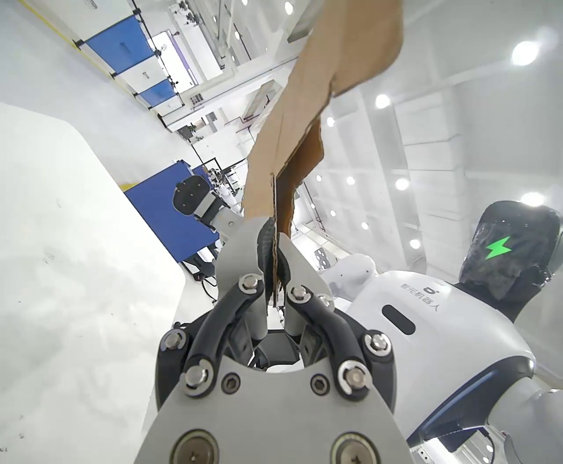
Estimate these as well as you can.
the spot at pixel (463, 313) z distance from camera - 13.1 inches.
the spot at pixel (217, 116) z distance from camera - 252.0 inches.
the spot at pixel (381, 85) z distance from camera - 146.7 inches.
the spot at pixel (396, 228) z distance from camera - 200.4 inches.
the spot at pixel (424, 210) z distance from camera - 171.1 inches.
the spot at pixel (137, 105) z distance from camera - 202.3 inches.
